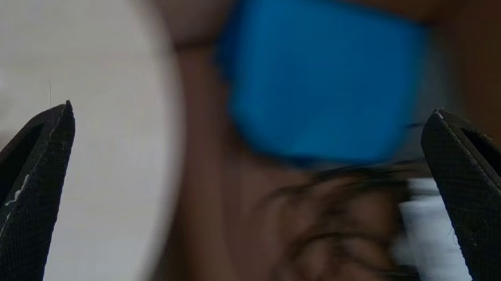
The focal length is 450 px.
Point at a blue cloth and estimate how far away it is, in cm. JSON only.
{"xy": [319, 57], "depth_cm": 65.6}
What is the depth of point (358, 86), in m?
0.668
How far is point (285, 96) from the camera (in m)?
0.647
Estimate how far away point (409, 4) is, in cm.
67.9
